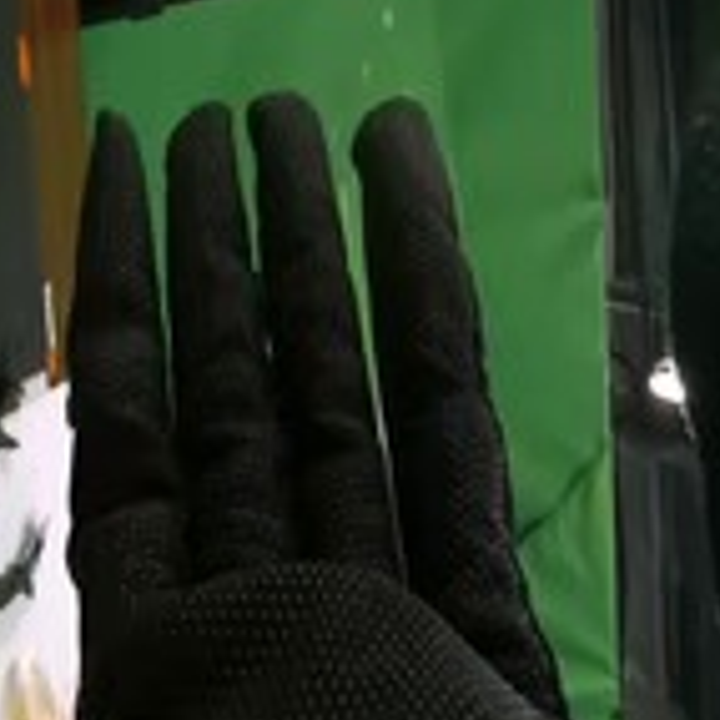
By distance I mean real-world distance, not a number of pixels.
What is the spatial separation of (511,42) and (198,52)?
0.79m

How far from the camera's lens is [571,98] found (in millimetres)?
1536

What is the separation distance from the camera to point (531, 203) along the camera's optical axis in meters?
1.53

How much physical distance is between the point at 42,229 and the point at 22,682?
176 millimetres

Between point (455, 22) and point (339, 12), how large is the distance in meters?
0.30

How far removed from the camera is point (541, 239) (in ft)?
5.10

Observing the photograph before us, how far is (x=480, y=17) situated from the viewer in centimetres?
148.6

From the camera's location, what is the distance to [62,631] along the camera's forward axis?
1.161ft

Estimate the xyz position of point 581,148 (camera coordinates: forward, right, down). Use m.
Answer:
(1.549, 0.566, -0.309)

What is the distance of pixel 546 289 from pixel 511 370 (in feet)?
0.49

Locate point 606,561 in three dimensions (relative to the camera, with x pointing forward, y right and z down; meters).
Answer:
(1.724, 0.696, 0.323)

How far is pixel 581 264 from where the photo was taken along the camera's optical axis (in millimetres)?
1578

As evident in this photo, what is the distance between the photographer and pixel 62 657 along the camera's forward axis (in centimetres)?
35.1

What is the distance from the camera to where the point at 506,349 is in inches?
61.14

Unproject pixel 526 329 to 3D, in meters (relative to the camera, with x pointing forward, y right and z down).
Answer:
(1.563, 0.430, -0.045)

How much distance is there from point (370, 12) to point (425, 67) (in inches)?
6.32

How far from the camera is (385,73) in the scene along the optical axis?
144.0 cm
